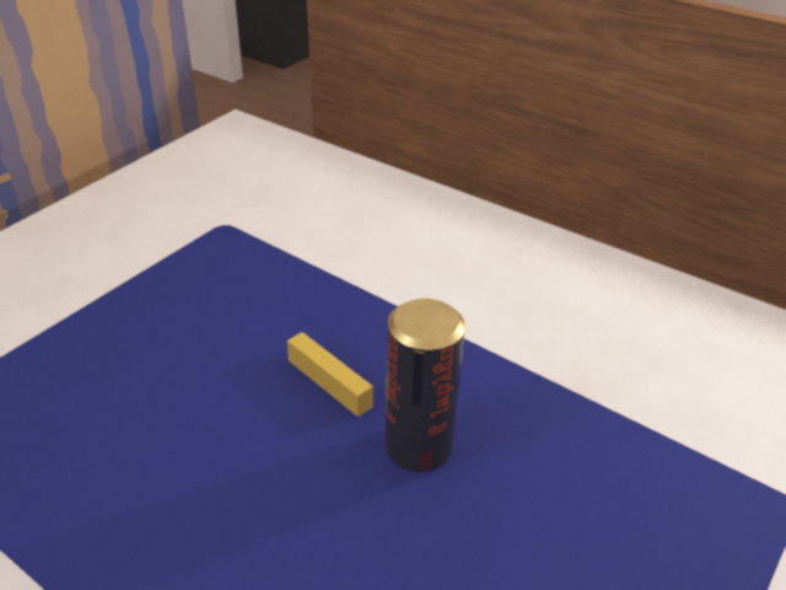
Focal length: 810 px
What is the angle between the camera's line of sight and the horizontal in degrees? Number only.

39

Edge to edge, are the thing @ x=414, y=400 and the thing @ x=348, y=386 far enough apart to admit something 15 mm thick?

yes

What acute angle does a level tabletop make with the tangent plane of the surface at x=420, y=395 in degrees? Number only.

90

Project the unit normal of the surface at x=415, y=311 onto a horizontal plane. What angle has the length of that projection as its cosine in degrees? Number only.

90

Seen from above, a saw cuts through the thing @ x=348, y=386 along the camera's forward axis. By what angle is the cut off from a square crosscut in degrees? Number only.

46

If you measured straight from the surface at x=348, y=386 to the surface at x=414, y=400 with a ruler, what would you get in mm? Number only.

101

